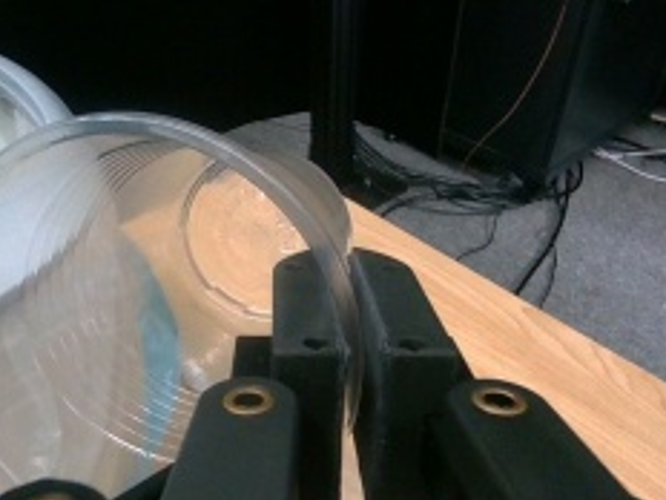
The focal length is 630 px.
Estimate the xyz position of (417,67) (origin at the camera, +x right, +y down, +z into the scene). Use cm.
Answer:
(20.2, -44.5, 157.4)

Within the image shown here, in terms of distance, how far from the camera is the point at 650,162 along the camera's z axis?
1906mm

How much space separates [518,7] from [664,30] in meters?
0.617

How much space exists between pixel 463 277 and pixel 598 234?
1.220 m

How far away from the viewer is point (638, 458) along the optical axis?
0.404m

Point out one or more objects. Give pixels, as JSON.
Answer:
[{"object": "clear cup", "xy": [101, 288]}]

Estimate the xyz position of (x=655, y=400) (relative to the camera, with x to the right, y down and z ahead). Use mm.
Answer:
(218, 103, 441)

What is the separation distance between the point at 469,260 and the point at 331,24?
2.088ft

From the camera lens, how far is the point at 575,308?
1.408 metres

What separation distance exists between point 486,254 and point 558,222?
0.242 metres

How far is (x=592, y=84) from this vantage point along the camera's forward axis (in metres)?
1.574

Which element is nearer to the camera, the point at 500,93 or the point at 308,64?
the point at 500,93

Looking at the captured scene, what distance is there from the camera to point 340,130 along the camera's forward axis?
1629 millimetres

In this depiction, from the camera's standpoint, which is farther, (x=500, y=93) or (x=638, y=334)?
(x=500, y=93)

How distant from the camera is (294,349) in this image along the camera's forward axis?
79 mm

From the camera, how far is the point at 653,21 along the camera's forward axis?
1652 mm

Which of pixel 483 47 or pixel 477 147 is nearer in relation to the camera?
pixel 483 47

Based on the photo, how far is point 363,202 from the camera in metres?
1.706
